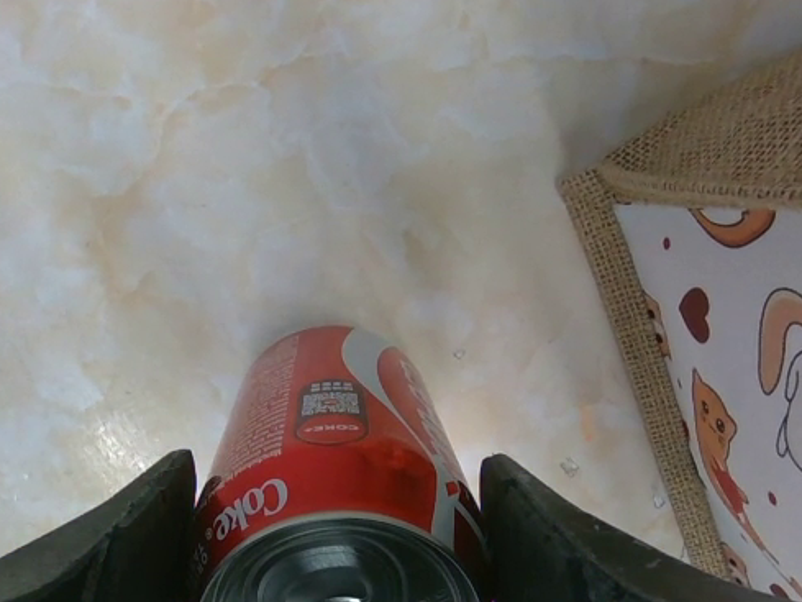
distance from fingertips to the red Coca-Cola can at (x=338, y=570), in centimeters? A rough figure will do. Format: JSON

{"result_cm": 4}

